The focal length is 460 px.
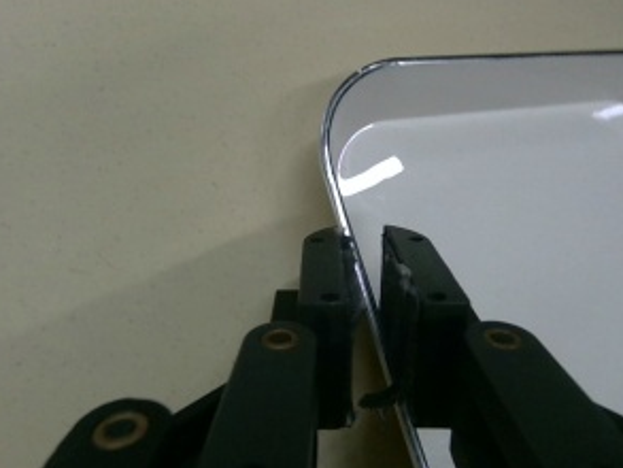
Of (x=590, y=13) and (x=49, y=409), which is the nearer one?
(x=49, y=409)

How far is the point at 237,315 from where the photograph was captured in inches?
4.90

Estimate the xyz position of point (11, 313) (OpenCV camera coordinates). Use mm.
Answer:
(-70, 19, 110)

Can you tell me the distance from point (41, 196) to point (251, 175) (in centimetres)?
5.6

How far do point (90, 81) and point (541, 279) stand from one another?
157 mm

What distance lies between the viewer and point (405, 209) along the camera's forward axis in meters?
0.151

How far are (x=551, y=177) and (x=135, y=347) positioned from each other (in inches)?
6.10

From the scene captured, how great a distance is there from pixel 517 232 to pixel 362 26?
0.097 metres

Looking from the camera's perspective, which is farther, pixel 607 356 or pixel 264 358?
pixel 607 356

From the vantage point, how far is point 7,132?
0.410ft

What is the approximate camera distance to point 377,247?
0.138 meters

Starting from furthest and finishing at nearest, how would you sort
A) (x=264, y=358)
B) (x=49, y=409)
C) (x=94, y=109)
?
(x=94, y=109) > (x=49, y=409) > (x=264, y=358)

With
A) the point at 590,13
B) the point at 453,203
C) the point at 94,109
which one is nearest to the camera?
the point at 94,109

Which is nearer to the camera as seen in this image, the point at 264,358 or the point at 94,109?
the point at 264,358

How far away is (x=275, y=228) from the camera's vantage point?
0.136 m

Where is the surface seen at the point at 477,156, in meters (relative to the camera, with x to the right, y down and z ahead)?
(0.061, -0.029, 0.168)

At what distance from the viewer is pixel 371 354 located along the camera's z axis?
0.121 m

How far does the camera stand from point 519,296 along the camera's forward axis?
0.491 ft

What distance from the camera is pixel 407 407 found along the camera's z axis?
0.085 m

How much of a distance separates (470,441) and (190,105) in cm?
12.0

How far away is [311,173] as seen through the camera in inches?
5.78

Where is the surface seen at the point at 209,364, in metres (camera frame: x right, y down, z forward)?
(-0.026, 0.033, 0.118)
